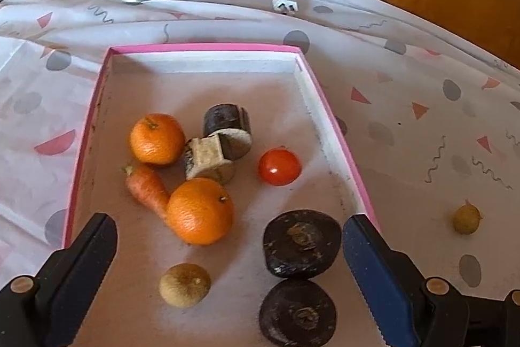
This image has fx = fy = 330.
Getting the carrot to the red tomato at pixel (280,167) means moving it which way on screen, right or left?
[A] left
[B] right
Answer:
B
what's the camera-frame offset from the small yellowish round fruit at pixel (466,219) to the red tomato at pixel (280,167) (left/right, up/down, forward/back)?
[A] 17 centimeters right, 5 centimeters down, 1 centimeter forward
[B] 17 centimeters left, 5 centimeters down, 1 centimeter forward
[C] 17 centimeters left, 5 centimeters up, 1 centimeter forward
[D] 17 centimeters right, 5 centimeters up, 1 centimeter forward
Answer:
C
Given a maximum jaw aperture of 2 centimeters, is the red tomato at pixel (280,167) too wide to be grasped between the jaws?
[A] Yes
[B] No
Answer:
A
